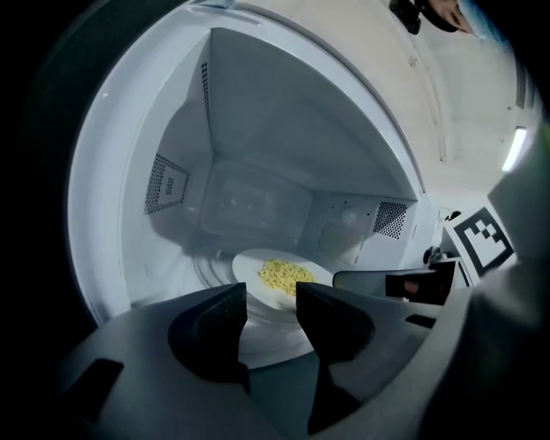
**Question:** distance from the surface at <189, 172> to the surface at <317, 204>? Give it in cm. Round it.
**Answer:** About 31 cm

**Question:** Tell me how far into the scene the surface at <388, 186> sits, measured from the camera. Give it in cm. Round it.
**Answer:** About 15 cm

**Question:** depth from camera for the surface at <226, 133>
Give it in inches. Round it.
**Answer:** About 6 in

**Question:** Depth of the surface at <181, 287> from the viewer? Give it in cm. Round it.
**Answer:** About 10 cm

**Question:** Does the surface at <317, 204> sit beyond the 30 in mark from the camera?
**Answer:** No

